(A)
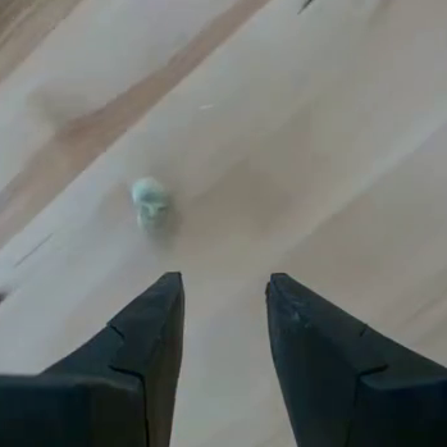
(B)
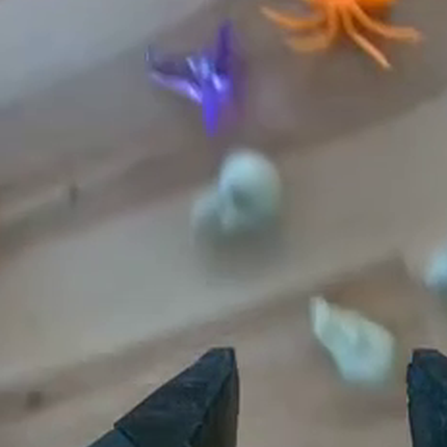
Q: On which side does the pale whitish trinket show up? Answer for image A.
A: Left
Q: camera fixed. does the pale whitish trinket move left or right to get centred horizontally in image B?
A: Left
